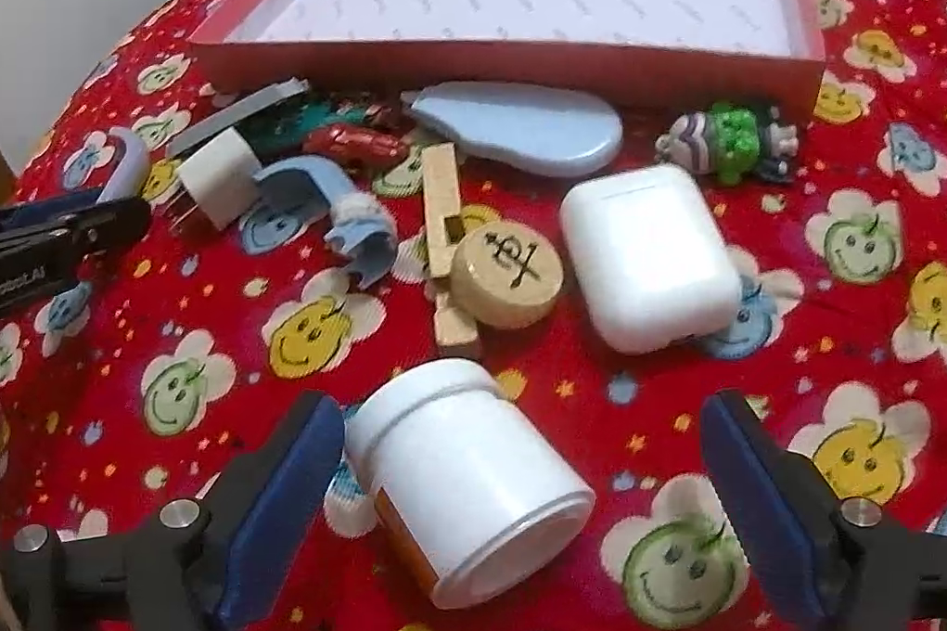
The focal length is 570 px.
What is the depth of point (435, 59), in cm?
20.8
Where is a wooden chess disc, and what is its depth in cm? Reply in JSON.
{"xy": [508, 273], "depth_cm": 15.3}
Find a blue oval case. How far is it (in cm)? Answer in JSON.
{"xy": [522, 124], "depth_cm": 19.4}
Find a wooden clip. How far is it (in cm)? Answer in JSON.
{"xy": [443, 245], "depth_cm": 17.0}
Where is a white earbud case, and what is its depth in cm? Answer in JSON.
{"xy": [647, 254], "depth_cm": 15.0}
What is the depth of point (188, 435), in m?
0.15
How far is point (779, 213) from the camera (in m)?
0.18
